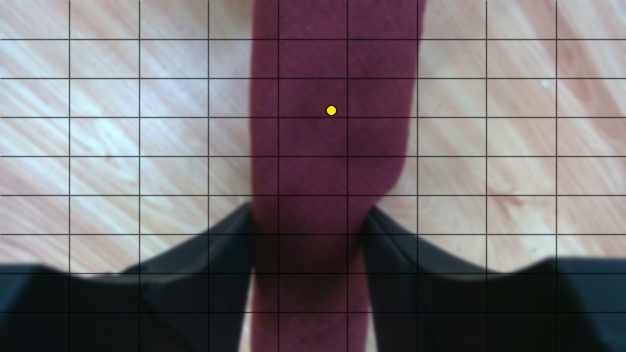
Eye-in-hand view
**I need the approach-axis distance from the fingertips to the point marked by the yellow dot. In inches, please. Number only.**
0.4

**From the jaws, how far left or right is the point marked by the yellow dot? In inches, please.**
right by 0.3

